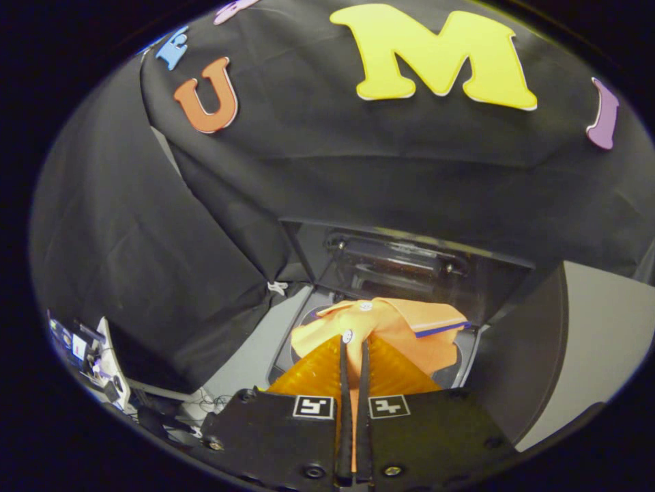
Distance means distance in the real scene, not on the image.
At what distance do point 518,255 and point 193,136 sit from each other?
126.2cm

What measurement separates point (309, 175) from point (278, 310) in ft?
3.26

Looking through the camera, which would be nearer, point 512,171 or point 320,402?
point 320,402

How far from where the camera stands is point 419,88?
28.4 cm

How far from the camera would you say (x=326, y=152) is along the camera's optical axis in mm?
523

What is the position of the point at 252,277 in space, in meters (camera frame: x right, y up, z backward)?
(-0.423, -0.200, -1.175)

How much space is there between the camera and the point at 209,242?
921 millimetres

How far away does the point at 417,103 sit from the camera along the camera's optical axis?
31.8cm

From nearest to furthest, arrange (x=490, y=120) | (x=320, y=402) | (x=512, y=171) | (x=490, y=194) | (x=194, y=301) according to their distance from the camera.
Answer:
(x=320, y=402) → (x=490, y=120) → (x=512, y=171) → (x=490, y=194) → (x=194, y=301)

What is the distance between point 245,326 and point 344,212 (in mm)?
1090

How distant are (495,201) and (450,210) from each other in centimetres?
13.3

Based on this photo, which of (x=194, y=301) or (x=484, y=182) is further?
(x=194, y=301)

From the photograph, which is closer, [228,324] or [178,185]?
[178,185]

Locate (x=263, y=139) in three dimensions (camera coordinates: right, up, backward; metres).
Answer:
(-0.194, 0.346, -0.545)

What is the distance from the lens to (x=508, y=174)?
35.0 centimetres

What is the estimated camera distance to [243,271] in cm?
111.6

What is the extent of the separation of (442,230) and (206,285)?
110.1 centimetres

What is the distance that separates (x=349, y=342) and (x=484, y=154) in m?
0.49

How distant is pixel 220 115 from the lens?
486mm

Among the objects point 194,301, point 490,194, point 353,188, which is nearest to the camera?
point 490,194

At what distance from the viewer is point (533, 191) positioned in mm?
342

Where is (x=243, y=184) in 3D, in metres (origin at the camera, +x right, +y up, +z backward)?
(-0.321, 0.263, -0.757)

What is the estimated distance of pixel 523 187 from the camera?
0.35 meters
